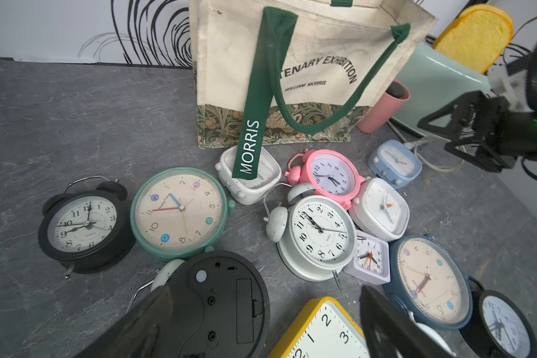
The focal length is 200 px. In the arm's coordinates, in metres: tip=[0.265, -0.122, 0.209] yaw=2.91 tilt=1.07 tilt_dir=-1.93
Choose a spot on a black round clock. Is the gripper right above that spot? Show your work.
Black round clock: pixel (225, 302)
Going straight down, the gripper lands at: (232, 310)
Gap right in the image ≈ -0.009 m
Gap up in the image ≈ 0.007 m
Image right, in the arm's axes = (cos(yaw), sin(yaw)) = (cos(2.91), sin(2.91)) = (-0.973, 0.230)
Image up, in the arm's axes = (-sin(yaw), cos(yaw)) = (-0.230, -0.973)
Move = gap right × image right + gap up × image up = -0.009 × (-0.973, 0.230) + 0.007 × (-0.230, -0.973) = (0.007, -0.009) m
Target = tip + move = (0.265, -0.122) + (0.007, -0.009) = (0.272, -0.131) m
Length of the move = √(0.007² + (-0.009)²) = 0.011 m
Lined up (within 0.02 m)? 0.011 < 0.02, so yes
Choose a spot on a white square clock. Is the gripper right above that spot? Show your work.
White square clock: pixel (270, 173)
Going straight down, the gripper lands at: (232, 310)
Gap right in the image ≈ 0.051 m
Gap up in the image ≈ 0.189 m
Image right, in the arm's axes = (cos(yaw), sin(yaw)) = (cos(2.91), sin(2.91)) = (-0.973, 0.230)
Image up, in the arm's axes = (-sin(yaw), cos(yaw)) = (-0.230, -0.973)
Move = gap right × image right + gap up × image up = 0.051 × (-0.973, 0.230) + 0.189 × (-0.230, -0.973) = (-0.093, -0.172) m
Target = tip + move = (0.265, -0.122) + (-0.093, -0.172) = (0.172, -0.294) m
Length of the move = √((-0.093)² + (-0.172)²) = 0.196 m
Lined up (within 0.02 m)? 0.196 ≥ 0.02, so no
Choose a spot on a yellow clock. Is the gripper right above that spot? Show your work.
Yellow clock: pixel (323, 334)
Going straight down, the gripper lands at: (232, 310)
Gap right in the image ≈ 0.113 m
Gap up in the image ≈ -0.022 m
Image right, in the arm's axes = (cos(yaw), sin(yaw)) = (cos(2.91), sin(2.91)) = (-0.973, 0.230)
Image up, in the arm's axes = (-sin(yaw), cos(yaw)) = (-0.230, -0.973)
Move = gap right × image right + gap up × image up = 0.113 × (-0.973, 0.230) + (-0.022) × (-0.230, -0.973) = (-0.105, 0.047) m
Target = tip + move = (0.265, -0.122) + (-0.105, 0.047) = (0.160, -0.075) m
Length of the move = √((-0.105)² + 0.047²) = 0.115 m
Lined up (within 0.02 m)? 0.115 ≥ 0.02, so no
